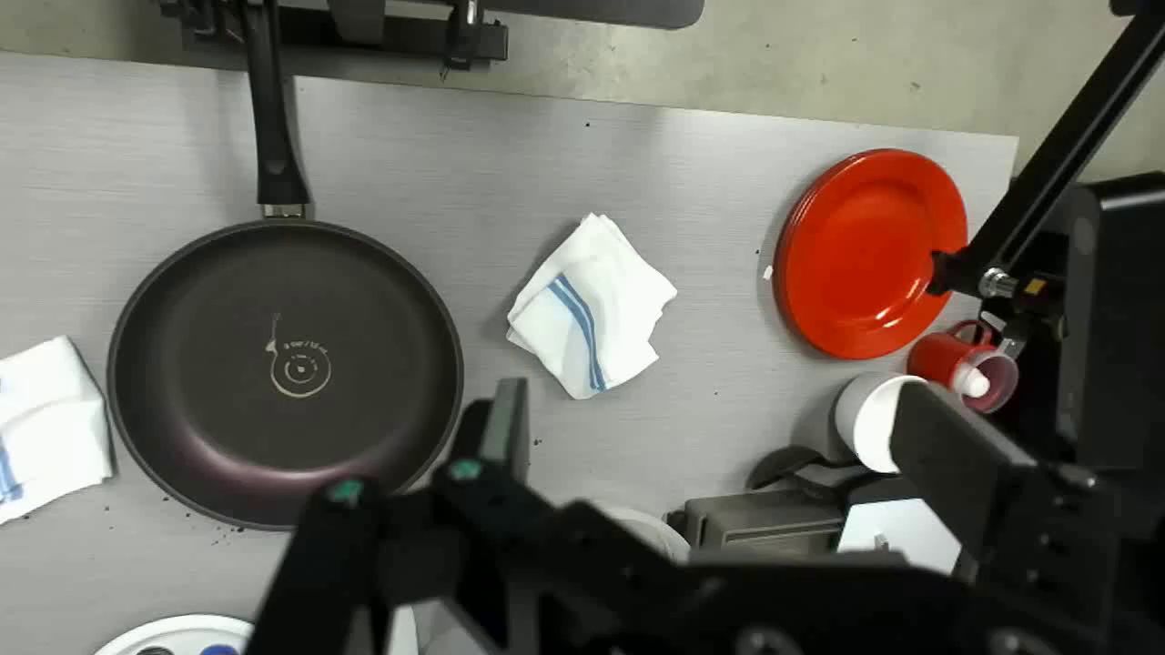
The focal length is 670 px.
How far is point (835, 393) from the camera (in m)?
0.874
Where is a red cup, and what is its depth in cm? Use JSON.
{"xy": [946, 356], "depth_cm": 82.7}
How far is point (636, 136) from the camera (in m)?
0.713
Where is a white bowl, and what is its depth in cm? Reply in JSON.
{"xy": [870, 419], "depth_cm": 81.9}
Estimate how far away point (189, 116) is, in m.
0.602
